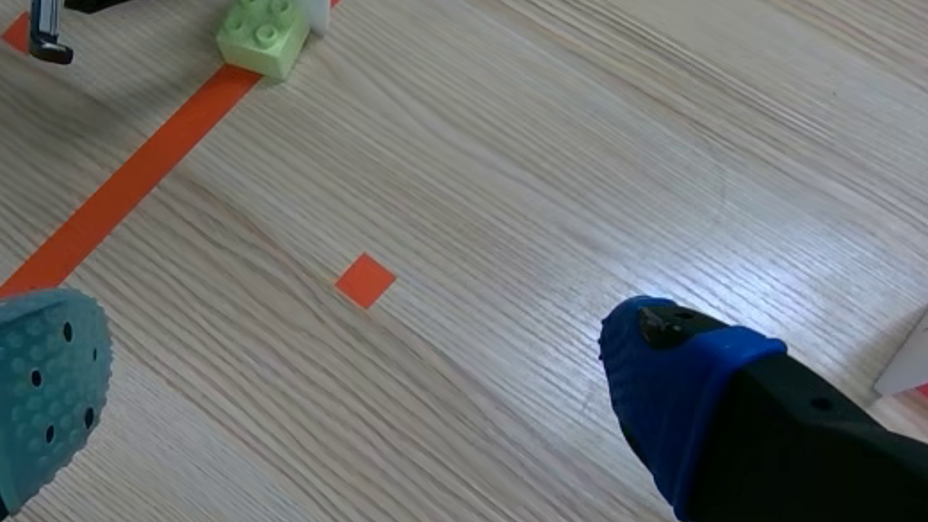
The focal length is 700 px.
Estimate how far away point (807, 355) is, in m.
0.298
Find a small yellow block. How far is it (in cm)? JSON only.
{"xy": [260, 34], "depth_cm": 32.1}
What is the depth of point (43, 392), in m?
0.102
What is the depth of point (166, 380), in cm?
29.4
